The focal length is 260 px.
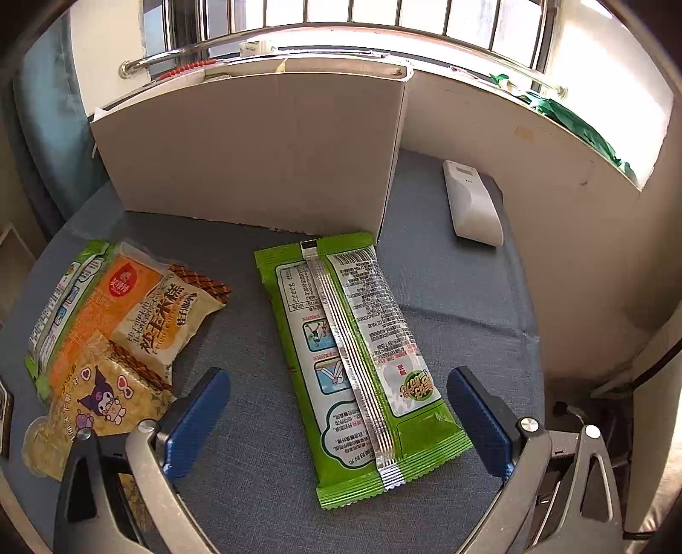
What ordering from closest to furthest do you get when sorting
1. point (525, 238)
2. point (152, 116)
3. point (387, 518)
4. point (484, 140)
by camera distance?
point (387, 518)
point (152, 116)
point (484, 140)
point (525, 238)

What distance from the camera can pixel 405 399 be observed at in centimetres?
11.1

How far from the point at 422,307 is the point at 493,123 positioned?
0.278 meters

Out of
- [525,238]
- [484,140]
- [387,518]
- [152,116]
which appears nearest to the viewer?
[387,518]

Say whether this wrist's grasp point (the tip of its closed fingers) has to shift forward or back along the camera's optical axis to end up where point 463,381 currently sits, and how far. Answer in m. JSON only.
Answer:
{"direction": "back", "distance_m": 0.035}

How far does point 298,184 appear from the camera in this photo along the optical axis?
15.5 cm

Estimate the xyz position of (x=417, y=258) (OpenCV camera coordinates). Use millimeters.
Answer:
(58, -27, 183)

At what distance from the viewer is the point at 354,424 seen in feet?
0.342

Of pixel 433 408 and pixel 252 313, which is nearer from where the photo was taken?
pixel 433 408

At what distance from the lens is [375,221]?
0.166 m

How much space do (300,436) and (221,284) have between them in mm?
101

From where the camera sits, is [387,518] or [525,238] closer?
[387,518]

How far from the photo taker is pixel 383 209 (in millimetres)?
158

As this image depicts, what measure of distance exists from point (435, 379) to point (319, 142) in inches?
5.70

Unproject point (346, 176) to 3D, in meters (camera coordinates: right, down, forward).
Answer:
(0.005, -0.070, 0.143)

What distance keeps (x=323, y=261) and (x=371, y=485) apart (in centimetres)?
12.2

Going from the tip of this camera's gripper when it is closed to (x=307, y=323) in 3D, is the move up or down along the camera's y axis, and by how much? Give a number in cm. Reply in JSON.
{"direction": "up", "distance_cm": 2.3}

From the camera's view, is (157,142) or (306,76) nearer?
(306,76)

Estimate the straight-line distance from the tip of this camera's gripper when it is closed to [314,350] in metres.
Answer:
0.018

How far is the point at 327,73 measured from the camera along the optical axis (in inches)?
3.74

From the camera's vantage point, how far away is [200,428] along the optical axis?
0.250ft

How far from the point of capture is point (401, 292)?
0.165 metres

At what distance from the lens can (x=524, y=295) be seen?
17.0 cm

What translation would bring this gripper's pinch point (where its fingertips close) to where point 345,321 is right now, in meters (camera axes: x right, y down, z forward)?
(0.003, -0.023, 0.001)

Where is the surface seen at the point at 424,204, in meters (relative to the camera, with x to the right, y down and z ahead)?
(0.079, -0.083, 0.223)

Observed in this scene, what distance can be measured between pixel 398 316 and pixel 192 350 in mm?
117
